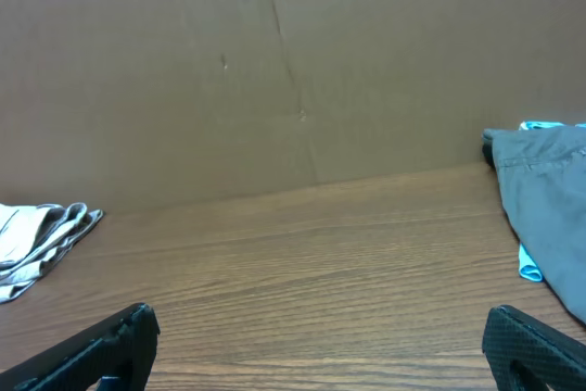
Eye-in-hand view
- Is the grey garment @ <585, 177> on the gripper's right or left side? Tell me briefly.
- Should be right.
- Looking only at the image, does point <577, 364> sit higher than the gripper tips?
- No.
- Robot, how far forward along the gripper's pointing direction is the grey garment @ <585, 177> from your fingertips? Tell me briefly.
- The grey garment @ <585, 177> is 11.8 inches ahead.
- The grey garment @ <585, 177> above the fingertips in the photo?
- Yes.
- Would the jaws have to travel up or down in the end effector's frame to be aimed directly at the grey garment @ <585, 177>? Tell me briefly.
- The gripper should go down.
